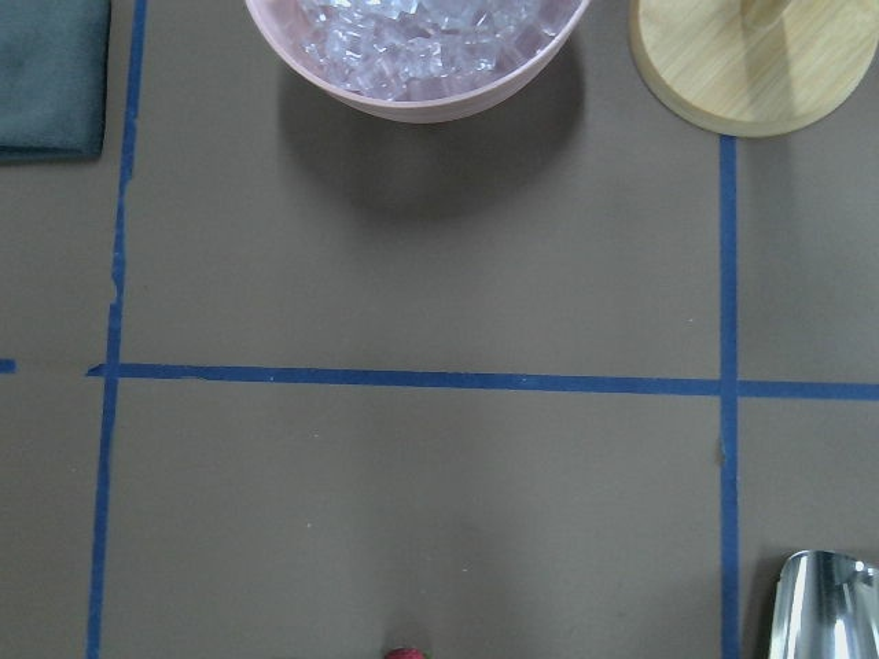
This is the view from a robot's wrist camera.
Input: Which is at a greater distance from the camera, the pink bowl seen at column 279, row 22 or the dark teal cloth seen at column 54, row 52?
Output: the dark teal cloth
